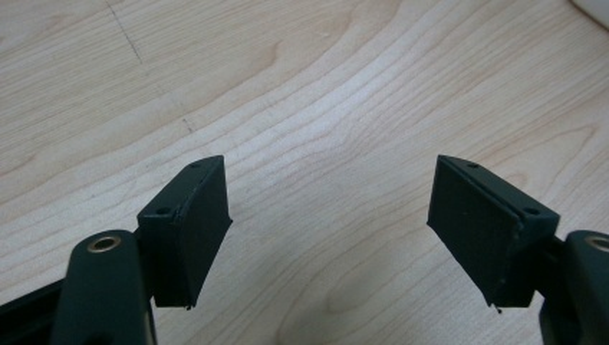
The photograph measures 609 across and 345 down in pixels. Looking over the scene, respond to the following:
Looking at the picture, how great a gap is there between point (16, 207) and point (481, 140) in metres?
0.211

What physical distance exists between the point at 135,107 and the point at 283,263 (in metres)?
0.109

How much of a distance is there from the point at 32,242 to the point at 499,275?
0.168 m

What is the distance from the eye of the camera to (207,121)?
0.502ft

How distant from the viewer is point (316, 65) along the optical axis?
0.168 meters

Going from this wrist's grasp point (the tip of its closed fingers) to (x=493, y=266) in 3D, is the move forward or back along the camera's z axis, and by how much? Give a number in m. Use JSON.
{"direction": "back", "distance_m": 0.039}

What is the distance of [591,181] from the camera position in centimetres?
13.6

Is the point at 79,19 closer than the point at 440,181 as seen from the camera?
No

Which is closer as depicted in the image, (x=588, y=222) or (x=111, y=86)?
(x=588, y=222)

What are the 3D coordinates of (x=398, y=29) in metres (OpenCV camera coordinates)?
(0.054, -0.083, 0.179)

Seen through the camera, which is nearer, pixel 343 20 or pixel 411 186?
pixel 411 186

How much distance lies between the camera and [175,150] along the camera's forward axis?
0.479 ft

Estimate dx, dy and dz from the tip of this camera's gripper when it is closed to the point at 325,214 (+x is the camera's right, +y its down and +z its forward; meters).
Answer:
(-0.001, 0.010, 0.018)

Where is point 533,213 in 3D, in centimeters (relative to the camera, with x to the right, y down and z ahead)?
(5.1, 0.9, 6.9)

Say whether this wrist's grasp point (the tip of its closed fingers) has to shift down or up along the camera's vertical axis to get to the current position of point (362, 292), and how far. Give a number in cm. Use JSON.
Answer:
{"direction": "down", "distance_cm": 3.8}

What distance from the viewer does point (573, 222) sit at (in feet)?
0.422

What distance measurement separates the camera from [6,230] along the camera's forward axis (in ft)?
0.426

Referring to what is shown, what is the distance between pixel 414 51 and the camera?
17.1 centimetres

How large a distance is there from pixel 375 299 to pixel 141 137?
0.419ft

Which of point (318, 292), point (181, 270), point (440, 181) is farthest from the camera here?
point (318, 292)

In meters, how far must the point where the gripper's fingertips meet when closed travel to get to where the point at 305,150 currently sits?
0.037

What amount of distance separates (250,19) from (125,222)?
131mm

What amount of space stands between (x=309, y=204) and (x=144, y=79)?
0.112 meters

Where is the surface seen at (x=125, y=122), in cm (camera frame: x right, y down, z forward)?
(-8.8, -2.5, 15.3)

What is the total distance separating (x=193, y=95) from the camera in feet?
0.524

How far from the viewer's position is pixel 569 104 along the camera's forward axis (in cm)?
15.5

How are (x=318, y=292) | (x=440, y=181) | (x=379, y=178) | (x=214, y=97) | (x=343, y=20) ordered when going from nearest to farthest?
(x=440, y=181) < (x=318, y=292) < (x=379, y=178) < (x=214, y=97) < (x=343, y=20)
